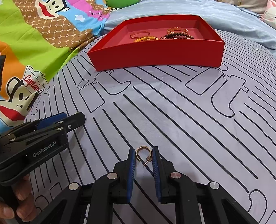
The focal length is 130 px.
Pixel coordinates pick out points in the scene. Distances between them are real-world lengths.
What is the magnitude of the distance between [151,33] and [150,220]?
40.7cm

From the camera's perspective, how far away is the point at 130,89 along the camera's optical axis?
0.620 ft

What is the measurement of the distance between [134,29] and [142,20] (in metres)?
0.043

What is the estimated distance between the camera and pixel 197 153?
0.369ft

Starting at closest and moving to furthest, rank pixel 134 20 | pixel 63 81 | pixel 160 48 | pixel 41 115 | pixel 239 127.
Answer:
1. pixel 239 127
2. pixel 160 48
3. pixel 41 115
4. pixel 63 81
5. pixel 134 20

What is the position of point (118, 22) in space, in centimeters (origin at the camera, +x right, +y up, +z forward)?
(-9.2, 40.5, 46.0)

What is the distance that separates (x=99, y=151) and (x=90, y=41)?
0.497 meters

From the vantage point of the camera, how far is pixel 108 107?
0.586 ft

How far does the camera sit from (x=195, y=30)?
0.296m

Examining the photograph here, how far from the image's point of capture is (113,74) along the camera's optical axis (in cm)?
22.6

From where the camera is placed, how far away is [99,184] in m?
0.066

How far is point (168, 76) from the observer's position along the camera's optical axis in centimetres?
18.6

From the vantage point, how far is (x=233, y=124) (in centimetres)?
11.7

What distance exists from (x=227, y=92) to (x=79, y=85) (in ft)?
0.864

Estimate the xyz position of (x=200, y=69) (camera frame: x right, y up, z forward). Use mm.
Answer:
(102, 73, 182)

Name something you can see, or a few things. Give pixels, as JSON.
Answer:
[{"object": "blue sheet", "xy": [245, 20]}]

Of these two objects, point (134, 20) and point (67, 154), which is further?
point (134, 20)
